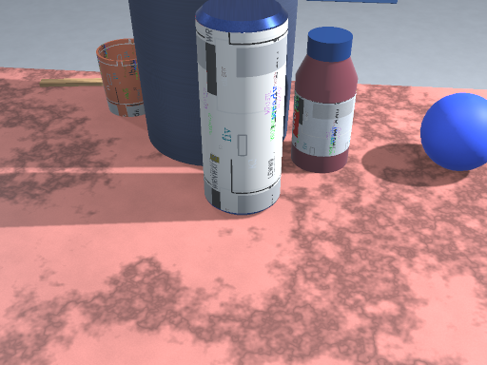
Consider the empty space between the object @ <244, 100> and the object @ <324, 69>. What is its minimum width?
2.8 centimetres
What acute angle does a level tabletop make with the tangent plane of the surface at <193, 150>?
88°
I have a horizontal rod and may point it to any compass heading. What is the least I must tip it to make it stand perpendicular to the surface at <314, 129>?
0°
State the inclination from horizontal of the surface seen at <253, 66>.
90°
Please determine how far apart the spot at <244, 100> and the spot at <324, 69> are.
8.0 centimetres
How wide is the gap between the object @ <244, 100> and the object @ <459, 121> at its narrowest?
10.9 centimetres
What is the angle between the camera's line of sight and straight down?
54°
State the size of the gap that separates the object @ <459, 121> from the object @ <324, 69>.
5.1 centimetres
